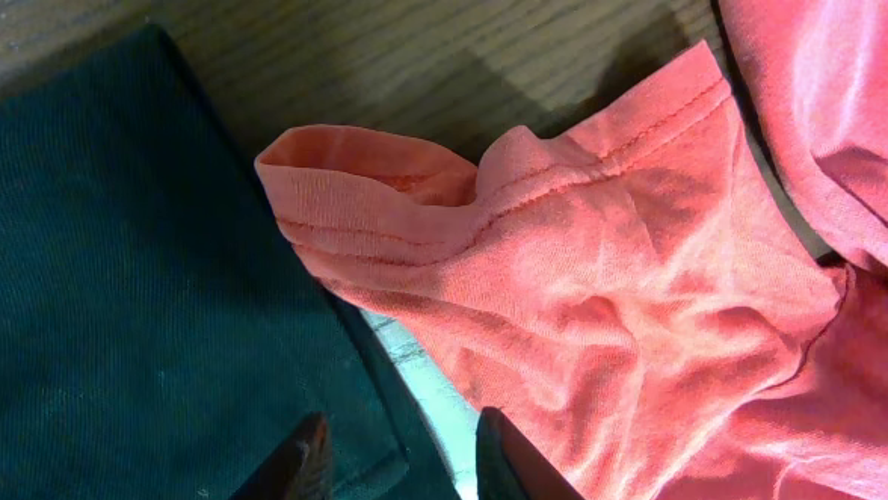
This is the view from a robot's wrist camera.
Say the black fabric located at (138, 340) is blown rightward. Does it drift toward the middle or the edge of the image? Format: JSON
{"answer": "the middle"}
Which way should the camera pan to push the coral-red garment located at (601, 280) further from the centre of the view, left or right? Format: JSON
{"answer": "left"}
